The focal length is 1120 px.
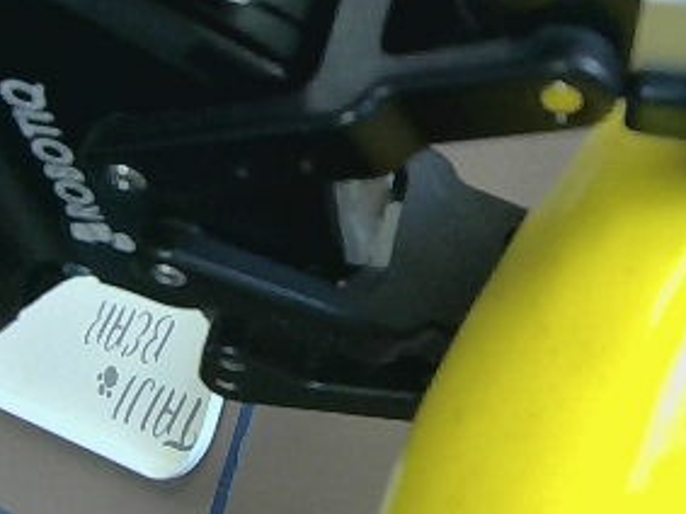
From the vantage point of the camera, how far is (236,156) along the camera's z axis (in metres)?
0.147

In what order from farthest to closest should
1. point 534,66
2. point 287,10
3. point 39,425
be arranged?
point 39,425
point 287,10
point 534,66

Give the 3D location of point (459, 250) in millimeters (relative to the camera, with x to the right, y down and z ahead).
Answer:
(21, -1, 206)

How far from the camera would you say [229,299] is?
0.179m

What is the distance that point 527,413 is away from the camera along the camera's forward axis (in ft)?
0.418

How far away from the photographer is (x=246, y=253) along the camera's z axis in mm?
176

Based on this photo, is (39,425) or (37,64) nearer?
(37,64)

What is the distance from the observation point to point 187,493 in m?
0.615

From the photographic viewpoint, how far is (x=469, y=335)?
0.144 m

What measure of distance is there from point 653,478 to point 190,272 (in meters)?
0.081

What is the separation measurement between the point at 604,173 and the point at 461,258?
68 mm

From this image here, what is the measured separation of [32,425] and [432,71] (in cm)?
64.3

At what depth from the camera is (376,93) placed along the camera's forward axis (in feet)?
0.432

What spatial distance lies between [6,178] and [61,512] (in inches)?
21.98

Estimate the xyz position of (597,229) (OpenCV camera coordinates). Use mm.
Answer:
(31, -3, 135)

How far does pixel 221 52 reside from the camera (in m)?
0.138

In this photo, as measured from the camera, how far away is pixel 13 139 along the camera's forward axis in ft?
0.520

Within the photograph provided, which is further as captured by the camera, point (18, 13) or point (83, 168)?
point (83, 168)

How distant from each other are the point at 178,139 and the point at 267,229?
27 millimetres

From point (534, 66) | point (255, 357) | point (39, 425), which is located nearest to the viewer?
point (534, 66)

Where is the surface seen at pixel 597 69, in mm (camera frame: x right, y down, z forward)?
(27, -20, 117)

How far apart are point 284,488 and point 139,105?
1.449 feet
